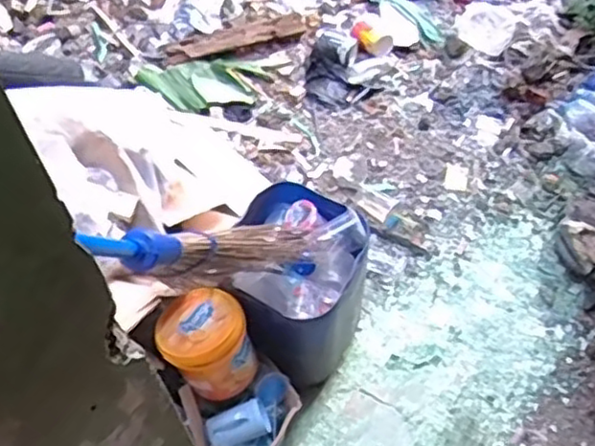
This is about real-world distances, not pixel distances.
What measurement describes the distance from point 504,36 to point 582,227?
84.2cm

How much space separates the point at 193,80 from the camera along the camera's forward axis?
2111 mm

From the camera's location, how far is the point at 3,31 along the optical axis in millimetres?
2336

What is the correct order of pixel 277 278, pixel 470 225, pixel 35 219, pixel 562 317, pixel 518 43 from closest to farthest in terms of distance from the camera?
pixel 35 219 → pixel 277 278 → pixel 562 317 → pixel 470 225 → pixel 518 43

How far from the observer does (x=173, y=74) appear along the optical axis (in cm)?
213.1

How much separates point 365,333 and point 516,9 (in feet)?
4.260

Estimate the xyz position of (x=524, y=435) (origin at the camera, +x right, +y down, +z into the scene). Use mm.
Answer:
(519, 487, 1519)

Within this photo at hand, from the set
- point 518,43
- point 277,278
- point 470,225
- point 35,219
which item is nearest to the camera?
point 35,219

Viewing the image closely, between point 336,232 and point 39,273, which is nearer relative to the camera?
point 39,273

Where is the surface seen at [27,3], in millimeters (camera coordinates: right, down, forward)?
(-901, -735, 2411)

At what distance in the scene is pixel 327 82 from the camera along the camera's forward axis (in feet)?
6.953

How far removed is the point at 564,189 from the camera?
1934 millimetres

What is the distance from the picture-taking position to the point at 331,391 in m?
1.583

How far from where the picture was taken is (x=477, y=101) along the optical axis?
2136mm

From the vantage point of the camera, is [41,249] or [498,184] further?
[498,184]

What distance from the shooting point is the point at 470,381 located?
1.601 m

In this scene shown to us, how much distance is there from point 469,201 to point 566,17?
2.771ft

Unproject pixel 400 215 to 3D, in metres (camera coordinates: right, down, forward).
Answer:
(0.285, -0.019, 1.884)

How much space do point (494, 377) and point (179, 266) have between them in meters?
0.955

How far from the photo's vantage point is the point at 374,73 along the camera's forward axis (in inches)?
83.98

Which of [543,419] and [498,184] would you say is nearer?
[543,419]

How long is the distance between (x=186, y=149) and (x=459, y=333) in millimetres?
841

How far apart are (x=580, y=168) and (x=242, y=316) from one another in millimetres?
1176
